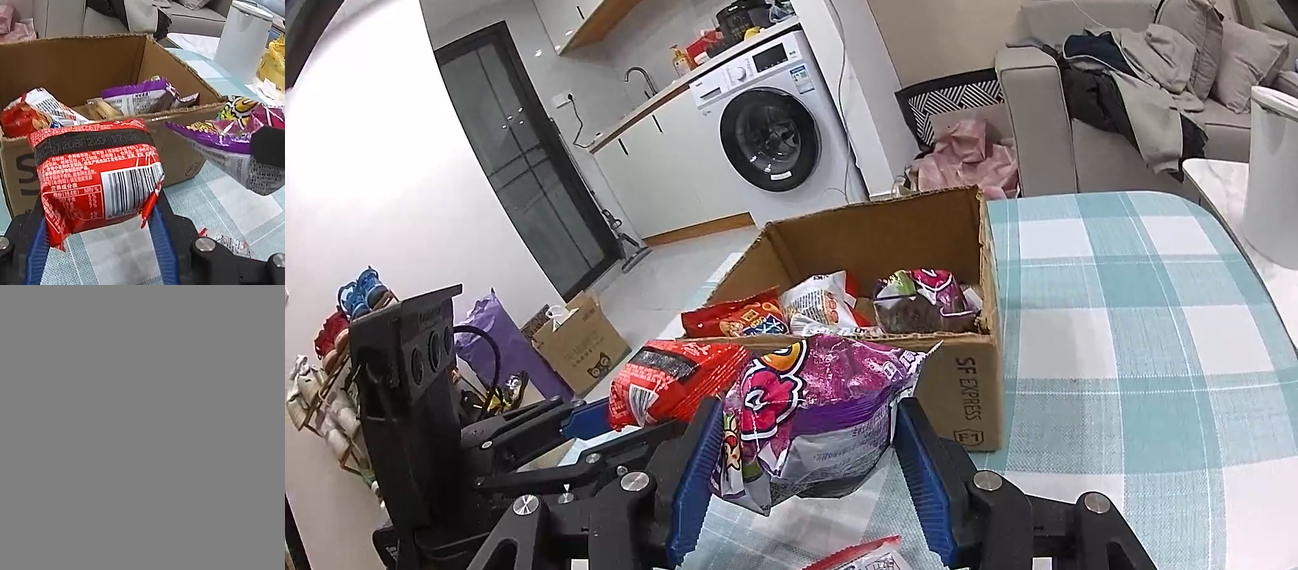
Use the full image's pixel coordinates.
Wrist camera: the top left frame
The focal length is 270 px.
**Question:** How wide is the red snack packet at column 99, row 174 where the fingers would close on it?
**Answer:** 53 millimeters

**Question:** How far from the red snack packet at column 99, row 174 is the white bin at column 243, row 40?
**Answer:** 731 millimeters

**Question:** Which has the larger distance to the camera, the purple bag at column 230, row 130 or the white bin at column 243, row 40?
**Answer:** the white bin

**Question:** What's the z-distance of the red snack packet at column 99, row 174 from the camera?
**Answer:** 104 millimeters

